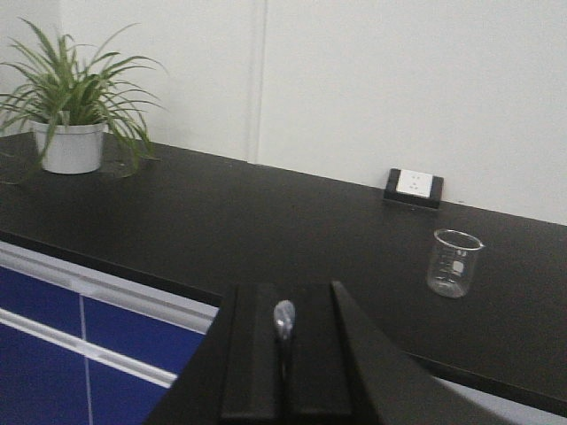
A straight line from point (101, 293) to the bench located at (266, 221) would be 360 millimetres long.
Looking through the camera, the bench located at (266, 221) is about 967 millimetres away.
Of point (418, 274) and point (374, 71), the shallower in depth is point (418, 274).
